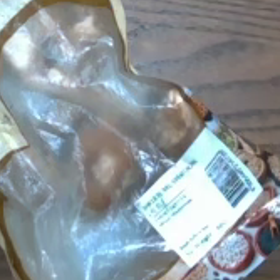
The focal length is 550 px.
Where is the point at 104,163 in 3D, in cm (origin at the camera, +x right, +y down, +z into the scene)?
(-1.5, 1.0, 23.0)

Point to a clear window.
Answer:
[26,126]

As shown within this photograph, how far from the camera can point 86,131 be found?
23.1cm

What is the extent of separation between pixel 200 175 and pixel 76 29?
8.0cm

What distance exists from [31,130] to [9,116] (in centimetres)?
1.4

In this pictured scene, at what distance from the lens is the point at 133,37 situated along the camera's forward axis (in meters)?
0.267

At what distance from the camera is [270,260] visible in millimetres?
292

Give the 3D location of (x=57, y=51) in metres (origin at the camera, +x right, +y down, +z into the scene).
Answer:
(-0.035, -0.037, 0.227)

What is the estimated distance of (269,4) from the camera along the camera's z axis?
0.289m

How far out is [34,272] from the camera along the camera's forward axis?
0.214 meters

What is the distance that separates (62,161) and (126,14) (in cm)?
8.4

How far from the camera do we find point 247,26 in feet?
0.936

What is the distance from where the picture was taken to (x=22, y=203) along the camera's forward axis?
20.9cm

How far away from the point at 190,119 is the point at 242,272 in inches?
2.82

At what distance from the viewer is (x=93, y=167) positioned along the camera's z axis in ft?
0.751
